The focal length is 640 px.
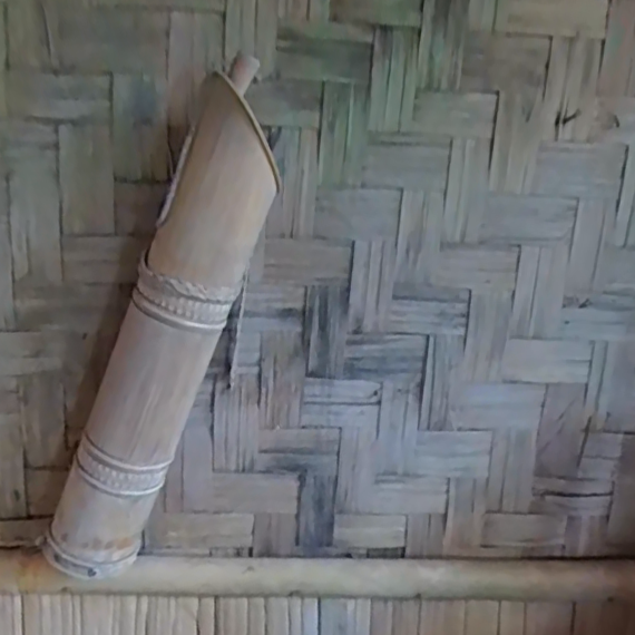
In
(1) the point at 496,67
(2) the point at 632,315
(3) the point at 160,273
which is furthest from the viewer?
(2) the point at 632,315

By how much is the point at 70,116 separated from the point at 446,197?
1.055 ft

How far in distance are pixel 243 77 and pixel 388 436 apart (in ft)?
1.13

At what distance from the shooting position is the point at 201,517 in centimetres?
61.6

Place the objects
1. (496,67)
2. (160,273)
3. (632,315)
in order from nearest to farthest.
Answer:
(160,273) → (496,67) → (632,315)

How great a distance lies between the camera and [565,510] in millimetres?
626

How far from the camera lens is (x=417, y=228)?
557 mm

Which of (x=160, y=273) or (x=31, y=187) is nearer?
(x=160, y=273)

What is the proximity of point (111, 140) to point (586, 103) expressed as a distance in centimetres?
39.7

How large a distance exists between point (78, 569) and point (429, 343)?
0.36 metres

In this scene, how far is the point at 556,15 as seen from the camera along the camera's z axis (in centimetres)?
52.2

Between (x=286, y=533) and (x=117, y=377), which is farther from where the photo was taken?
(x=286, y=533)

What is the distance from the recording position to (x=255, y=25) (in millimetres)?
506

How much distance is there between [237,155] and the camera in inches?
18.15

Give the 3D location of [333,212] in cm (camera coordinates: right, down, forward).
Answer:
(1.4, -9.1, 55.1)

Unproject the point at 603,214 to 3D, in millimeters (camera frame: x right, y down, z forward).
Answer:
(251, -91, 559)

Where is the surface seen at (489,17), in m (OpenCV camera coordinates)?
(0.141, -0.247, 0.522)

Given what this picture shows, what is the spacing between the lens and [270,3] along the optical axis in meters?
0.50

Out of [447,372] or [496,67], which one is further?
[447,372]

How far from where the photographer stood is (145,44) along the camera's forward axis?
0.50 meters

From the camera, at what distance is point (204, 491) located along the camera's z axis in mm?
610

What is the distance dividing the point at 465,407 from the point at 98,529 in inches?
13.43

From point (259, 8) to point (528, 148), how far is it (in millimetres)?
251
